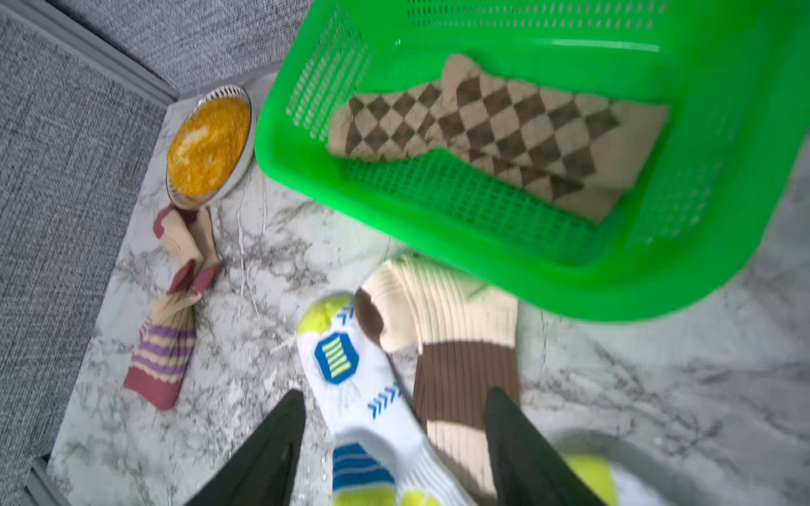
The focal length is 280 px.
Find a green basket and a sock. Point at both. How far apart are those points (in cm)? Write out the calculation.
Green basket: pixel (707, 57), depth ~ 19.9 cm
Sock: pixel (434, 308), depth ~ 27.2 cm
Difference across the image ~ 25.6 cm
Depth difference = 27.2 - 19.9 = 7.3 cm
Distance = sqrt(difference across the image**2 + depth difference**2) = sqrt(25.6**2 + 7.3**2) = 26.6 cm
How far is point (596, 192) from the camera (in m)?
0.226
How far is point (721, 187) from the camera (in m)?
0.145
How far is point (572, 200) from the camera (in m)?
0.235
